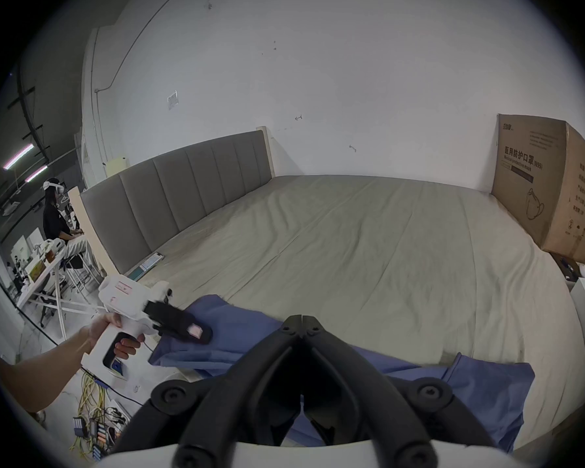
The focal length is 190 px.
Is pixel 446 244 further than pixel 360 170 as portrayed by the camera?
No

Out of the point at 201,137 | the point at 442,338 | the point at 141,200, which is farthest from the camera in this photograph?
the point at 201,137

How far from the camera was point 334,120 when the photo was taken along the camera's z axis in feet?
3.201

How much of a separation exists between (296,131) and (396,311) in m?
1.182

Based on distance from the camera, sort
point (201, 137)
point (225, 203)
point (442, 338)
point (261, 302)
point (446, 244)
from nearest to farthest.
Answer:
point (442, 338) → point (261, 302) → point (446, 244) → point (225, 203) → point (201, 137)

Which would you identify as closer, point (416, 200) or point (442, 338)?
point (442, 338)

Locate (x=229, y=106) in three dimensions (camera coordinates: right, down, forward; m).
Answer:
(-0.504, -1.017, 1.210)

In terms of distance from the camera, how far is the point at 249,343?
26.1cm

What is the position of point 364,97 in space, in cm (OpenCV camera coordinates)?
(39.7, -77.7, 81.8)

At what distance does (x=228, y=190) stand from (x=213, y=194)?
10.5cm

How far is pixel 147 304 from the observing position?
0.238m

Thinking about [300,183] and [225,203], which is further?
[300,183]

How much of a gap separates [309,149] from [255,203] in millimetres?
574

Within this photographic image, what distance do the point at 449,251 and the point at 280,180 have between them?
104.8 cm

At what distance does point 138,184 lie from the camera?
1.777 ft

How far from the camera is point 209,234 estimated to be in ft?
2.166

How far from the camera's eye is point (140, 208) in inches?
22.18

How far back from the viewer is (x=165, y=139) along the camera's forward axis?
1.763 meters

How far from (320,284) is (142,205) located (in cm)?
70.3

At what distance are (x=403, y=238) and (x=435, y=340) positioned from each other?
30.8 cm

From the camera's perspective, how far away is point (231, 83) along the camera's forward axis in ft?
3.580

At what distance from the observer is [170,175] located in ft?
2.181

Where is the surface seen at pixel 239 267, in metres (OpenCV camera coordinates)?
(-0.138, 0.085, 0.467)
